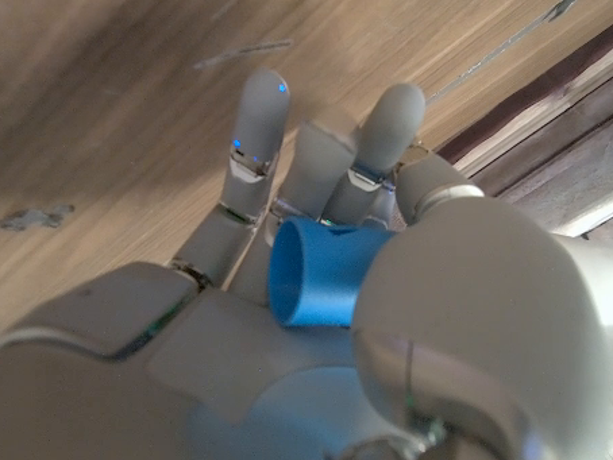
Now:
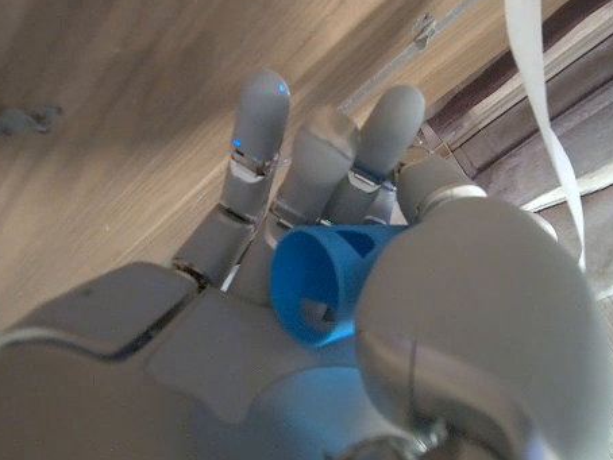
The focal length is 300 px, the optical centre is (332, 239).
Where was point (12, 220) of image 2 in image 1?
[0, 294]
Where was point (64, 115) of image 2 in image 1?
[74, 211]
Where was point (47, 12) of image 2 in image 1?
[82, 147]
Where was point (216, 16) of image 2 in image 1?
[215, 136]
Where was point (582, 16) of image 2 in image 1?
[519, 110]
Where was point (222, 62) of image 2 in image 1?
[215, 163]
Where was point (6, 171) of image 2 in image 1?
[9, 256]
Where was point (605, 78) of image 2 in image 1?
[541, 161]
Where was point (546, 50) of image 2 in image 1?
[492, 134]
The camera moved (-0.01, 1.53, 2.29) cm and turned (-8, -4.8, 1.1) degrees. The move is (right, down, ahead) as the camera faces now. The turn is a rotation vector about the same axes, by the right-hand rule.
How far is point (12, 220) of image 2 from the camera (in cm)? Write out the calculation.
Same point in image 1: (0, 294)
Lens distortion: small
Without the rotation = (0, 294) rotated by (8, 4.8, -1.1) degrees = (56, 254)
Parallax in x = 56 - 12 = 44 px
Pixels from centre = 56 - 332 = -276 px
Depth = (focal length * move right - pixels from centre * move ahead) / parallax = (300 * (-0.01) - (-276) * 2.29) / 44 = (-3 - (-632.04)) / 44 = 629.04 / 44 = 14.3 cm
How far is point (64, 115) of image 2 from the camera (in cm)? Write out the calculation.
Same point in image 1: (74, 211)
Lens distortion: small, but non-square pixels can throw off triangulation
Estimated depth ≈ 11.3 cm
